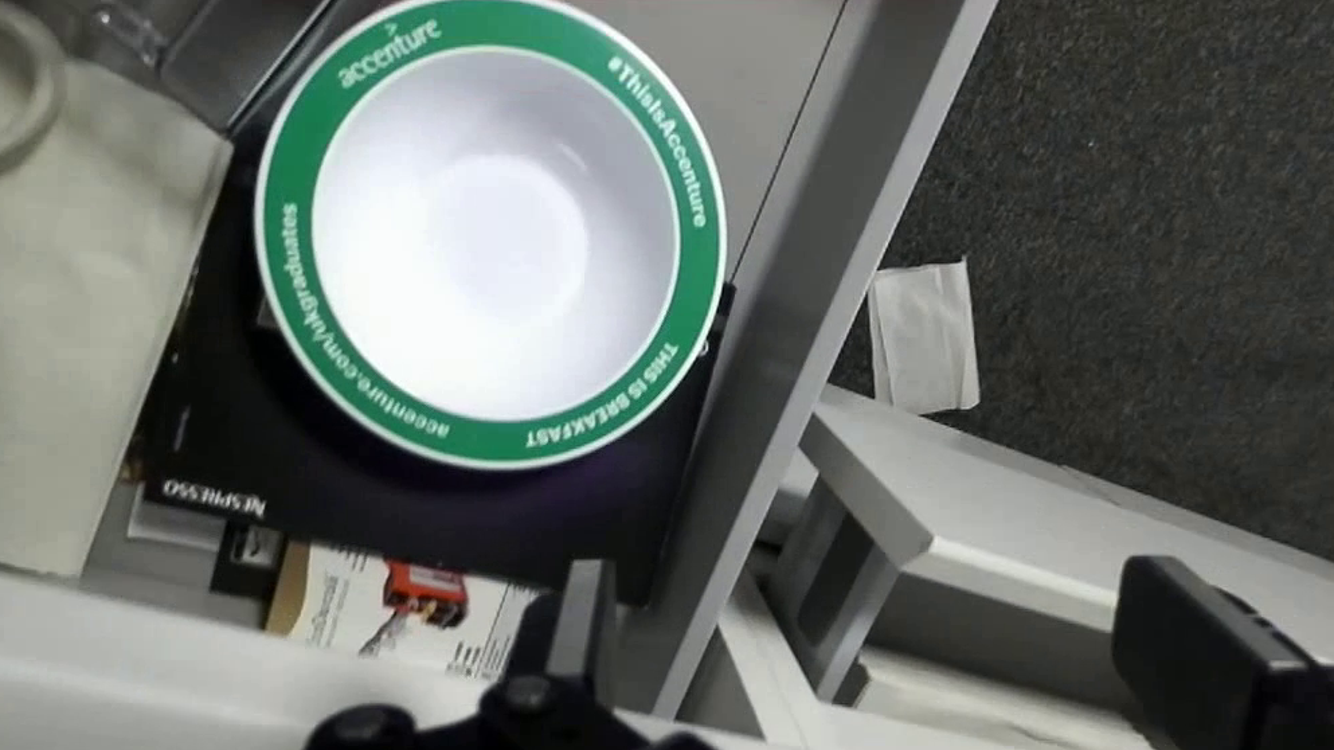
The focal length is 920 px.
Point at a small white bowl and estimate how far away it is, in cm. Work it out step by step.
Position in the image: (492, 226)
Endpoints: (257, 232), (724, 232)
Apparent span = 724 - 257 = 467 px
Real span ≈ 16.5 cm
Distance = focal length * real span / apparent span = 920 * 16.5 / 467 = 32.5 cm
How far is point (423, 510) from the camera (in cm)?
38.3
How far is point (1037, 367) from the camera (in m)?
1.262
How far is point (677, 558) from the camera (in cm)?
41.1
